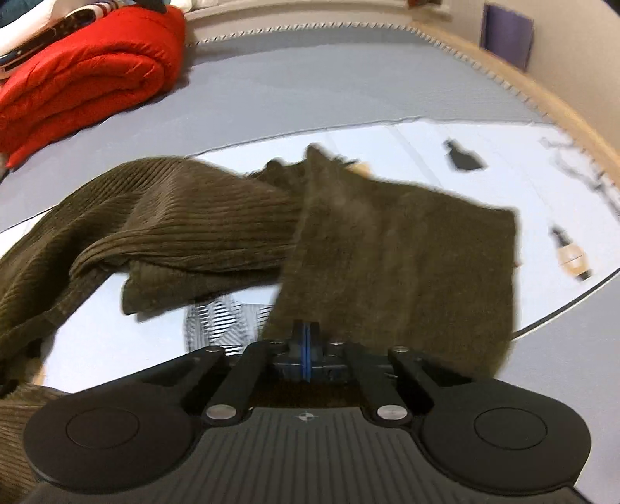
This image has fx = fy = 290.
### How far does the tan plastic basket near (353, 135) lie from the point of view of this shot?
The camera can't see the tan plastic basket from here.

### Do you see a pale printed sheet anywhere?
yes

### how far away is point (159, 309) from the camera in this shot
Roughly 0.220 meters.

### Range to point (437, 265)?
Around 0.220 meters.

